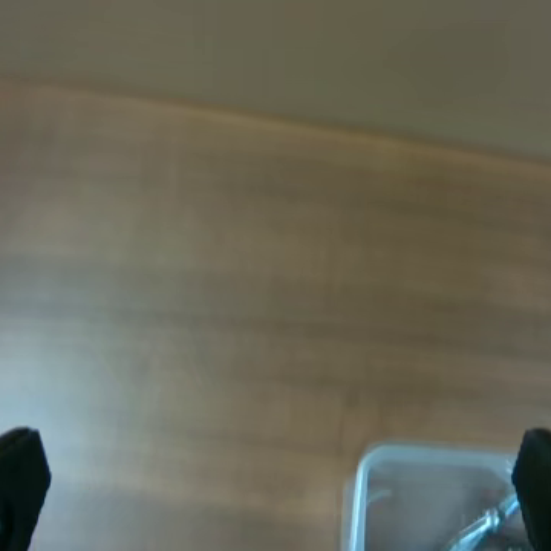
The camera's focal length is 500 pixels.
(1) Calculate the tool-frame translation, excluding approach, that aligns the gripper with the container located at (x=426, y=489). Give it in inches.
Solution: 4.3 inches to the right, then 9.6 inches down.
